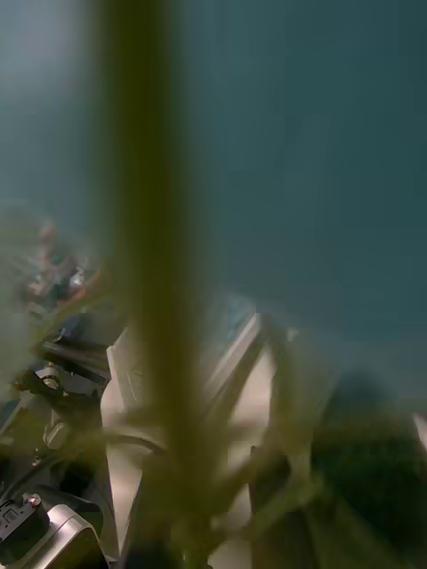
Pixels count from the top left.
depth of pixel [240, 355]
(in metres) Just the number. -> 0.550
